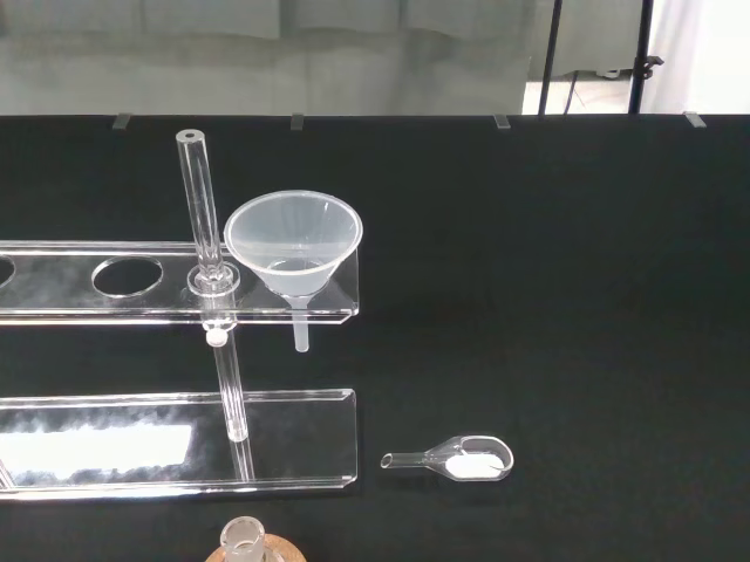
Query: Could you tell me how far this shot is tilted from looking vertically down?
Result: 50 deg
